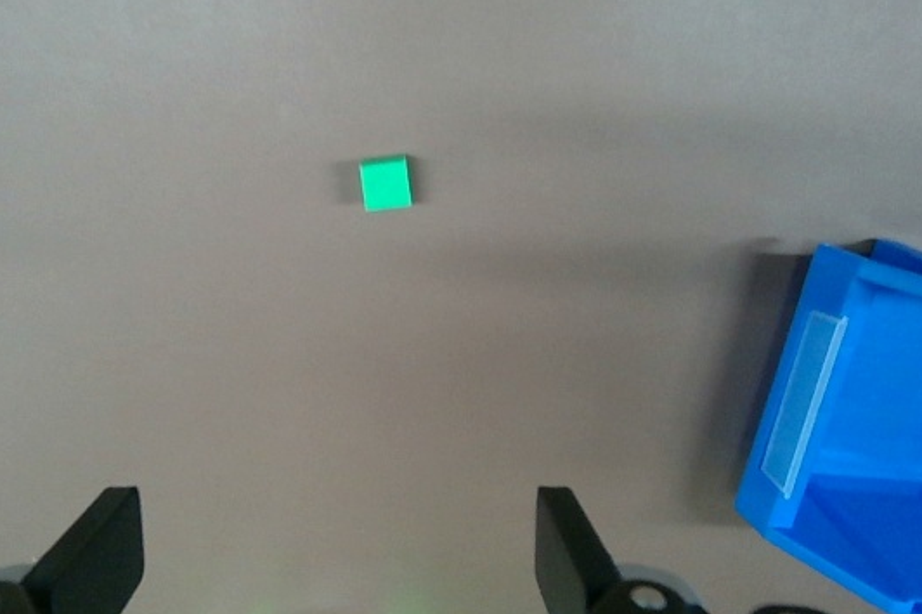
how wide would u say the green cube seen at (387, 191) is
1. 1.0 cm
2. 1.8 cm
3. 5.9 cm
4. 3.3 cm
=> 4
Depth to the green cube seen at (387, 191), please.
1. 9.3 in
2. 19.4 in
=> 2
